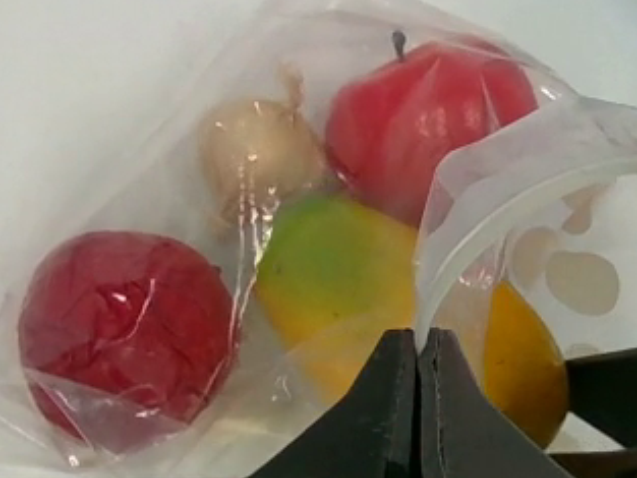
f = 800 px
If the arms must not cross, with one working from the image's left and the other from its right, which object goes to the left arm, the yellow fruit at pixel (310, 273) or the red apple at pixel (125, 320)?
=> the red apple
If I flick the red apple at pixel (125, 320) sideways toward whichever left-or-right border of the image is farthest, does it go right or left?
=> right
